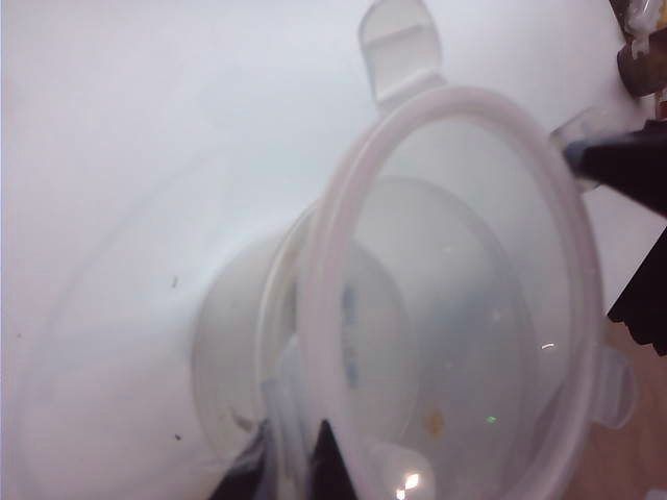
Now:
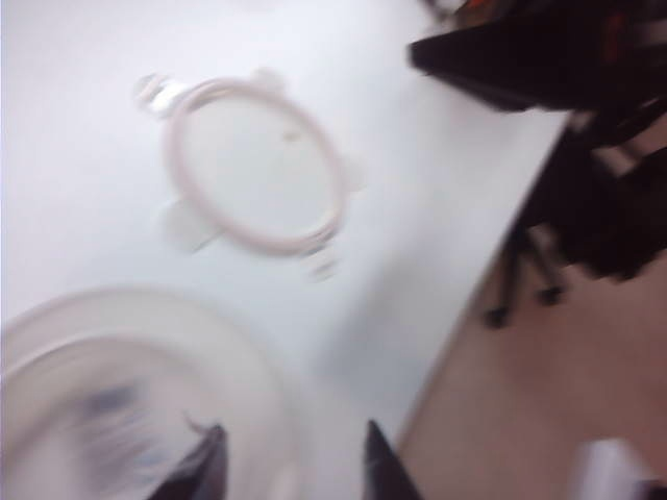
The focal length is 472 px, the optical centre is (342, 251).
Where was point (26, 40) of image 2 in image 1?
out of view
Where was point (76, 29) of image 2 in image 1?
out of view
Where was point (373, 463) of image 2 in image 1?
on the gripper
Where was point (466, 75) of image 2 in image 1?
moved
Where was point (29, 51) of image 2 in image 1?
out of view
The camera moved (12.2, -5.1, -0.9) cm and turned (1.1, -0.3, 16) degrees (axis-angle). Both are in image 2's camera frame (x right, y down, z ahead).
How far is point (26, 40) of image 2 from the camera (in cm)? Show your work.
Same point in image 1: out of view, so can't triangulate
Estimated depth ≈ 30.3 cm
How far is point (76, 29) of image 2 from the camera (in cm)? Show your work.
Same point in image 1: out of view, so can't triangulate
Estimated depth ≈ 32.7 cm
